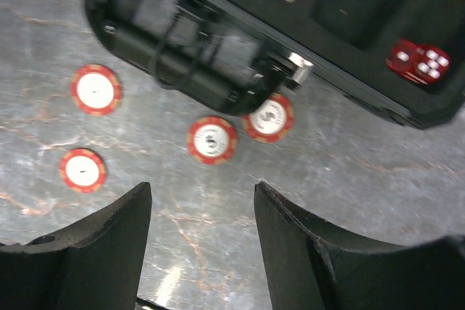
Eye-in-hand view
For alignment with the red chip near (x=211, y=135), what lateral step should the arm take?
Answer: That's 0.007 meters to the right.
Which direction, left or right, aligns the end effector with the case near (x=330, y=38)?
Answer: My answer: right.
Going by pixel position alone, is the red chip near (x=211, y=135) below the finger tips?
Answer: No.
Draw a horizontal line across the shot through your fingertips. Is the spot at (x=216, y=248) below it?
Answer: Yes.
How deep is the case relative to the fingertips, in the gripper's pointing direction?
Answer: 0.067 meters in the pointing direction.
